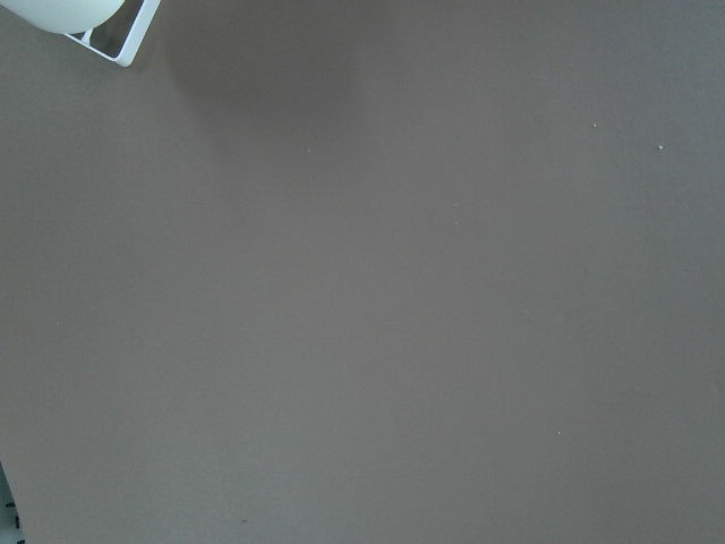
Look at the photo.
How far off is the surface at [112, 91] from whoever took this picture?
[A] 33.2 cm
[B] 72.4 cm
A

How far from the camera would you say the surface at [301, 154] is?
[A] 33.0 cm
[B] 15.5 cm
A

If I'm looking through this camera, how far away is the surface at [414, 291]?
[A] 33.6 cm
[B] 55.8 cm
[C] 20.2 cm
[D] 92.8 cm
A

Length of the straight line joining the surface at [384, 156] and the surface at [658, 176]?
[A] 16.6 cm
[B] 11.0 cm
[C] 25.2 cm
A

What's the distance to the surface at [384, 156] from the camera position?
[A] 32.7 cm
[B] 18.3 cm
A

